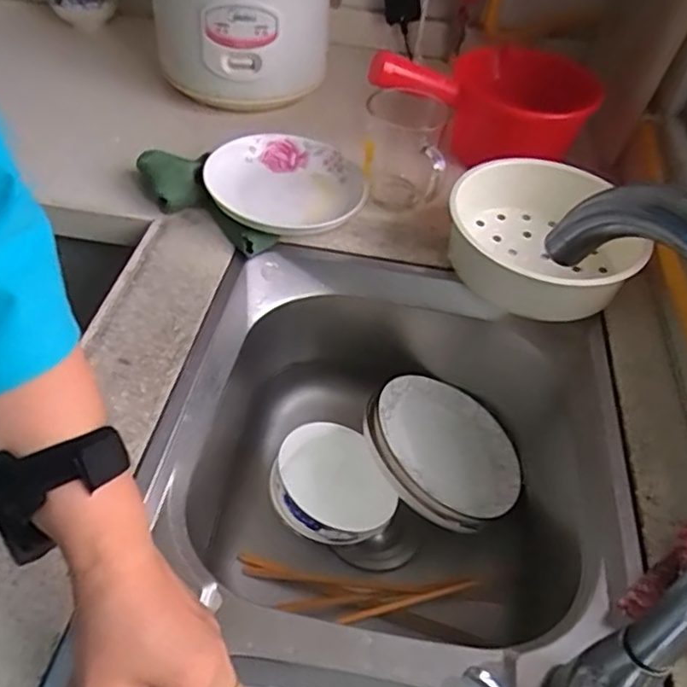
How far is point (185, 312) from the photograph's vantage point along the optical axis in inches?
23.10

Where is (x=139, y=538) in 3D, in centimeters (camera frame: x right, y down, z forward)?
(-11.0, 10.5, 34.1)

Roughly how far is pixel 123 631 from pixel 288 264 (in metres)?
0.41

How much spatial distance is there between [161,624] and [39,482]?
96mm

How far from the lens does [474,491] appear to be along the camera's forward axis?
657mm

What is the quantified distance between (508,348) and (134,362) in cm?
37.2

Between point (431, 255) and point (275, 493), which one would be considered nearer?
point (275, 493)

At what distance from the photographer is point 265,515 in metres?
0.63

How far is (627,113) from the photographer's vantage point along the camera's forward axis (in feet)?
2.52

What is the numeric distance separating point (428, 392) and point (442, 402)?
1.9 cm

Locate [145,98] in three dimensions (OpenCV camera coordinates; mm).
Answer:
(-323, -400, 1027)

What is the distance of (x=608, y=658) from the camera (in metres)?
0.34

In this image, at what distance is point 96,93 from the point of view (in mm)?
1040

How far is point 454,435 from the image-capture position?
69.8cm

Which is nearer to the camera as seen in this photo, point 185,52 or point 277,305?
point 277,305

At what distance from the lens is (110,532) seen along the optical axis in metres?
0.33

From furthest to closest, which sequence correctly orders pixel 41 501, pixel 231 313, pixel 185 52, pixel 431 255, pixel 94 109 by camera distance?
pixel 94 109, pixel 185 52, pixel 431 255, pixel 231 313, pixel 41 501

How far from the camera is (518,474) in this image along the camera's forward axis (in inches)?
26.56

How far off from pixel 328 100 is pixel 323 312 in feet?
1.61

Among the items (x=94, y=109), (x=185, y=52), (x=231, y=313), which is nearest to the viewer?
(x=231, y=313)

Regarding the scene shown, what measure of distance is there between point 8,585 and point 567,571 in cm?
44.2

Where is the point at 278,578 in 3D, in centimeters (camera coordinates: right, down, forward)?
(-6.2, 22.3, 59.9)
